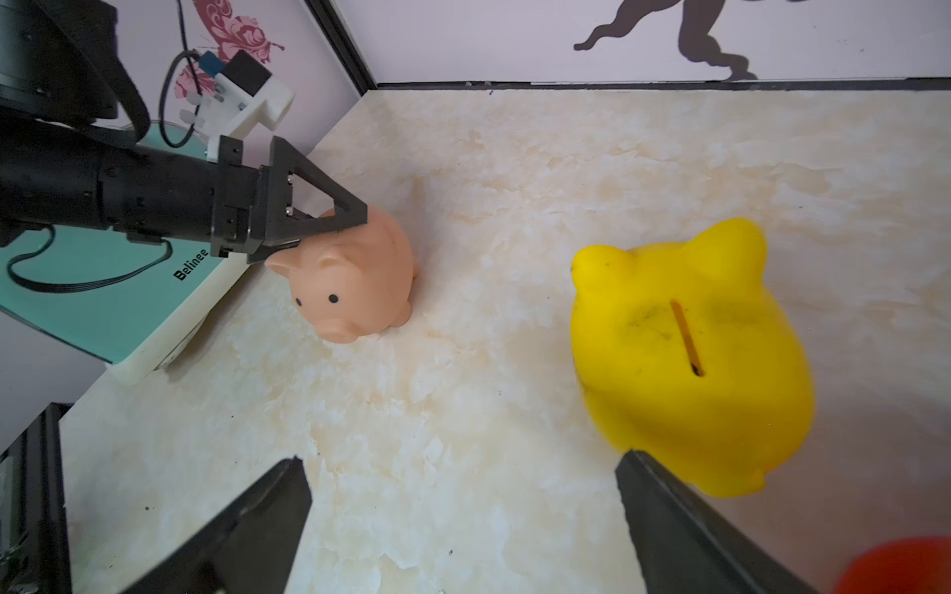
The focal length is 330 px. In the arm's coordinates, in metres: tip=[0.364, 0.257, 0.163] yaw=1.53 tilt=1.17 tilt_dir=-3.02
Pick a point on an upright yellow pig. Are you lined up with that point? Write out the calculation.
Upright yellow pig: at (688, 354)
Where the gripper would land if lowered straight down: (551, 528)
Gap right in the image ~ 0.079 m
Gap up in the image ~ 0.046 m
Image right, in the arm's axes = (cos(yaw), sin(yaw)) = (cos(1.53), sin(1.53)) = (0.041, 0.999)
Image up, in the arm's axes = (-sin(yaw), cos(yaw)) = (-0.999, 0.041)
Move = gap right * image right + gap up * image up = 0.079 * (0.041, 0.999) + 0.046 * (-0.999, 0.041) = (-0.043, 0.081) m
Target = tip + move = (0.364, 0.257) + (-0.043, 0.081) = (0.321, 0.338) m
Distance to move = sqrt((-0.043)**2 + 0.081**2) = 0.092 m
Lined up (within 0.02 m)? 0.092 >= 0.02, so no
